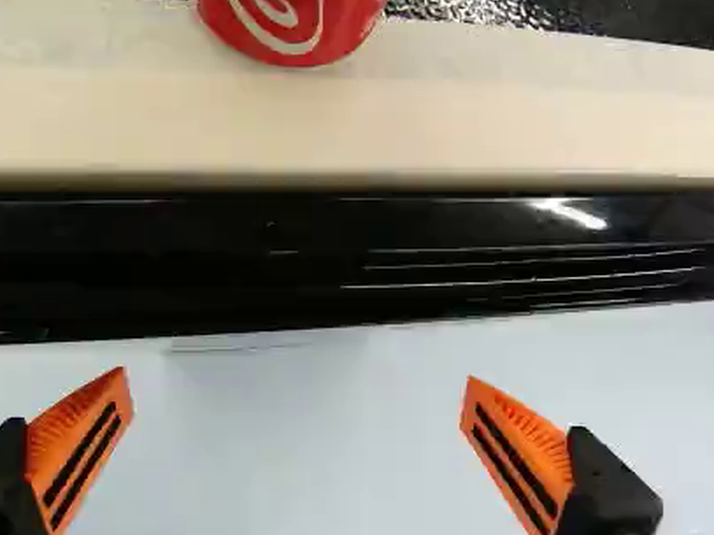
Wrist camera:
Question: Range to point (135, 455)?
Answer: ~72.3 centimeters

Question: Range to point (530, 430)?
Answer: ~14.5 centimeters

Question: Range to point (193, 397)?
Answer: ~83.1 centimeters

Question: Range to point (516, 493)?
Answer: ~14.4 centimeters

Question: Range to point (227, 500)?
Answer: ~78.4 centimeters

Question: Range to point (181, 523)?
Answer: ~73.6 centimeters

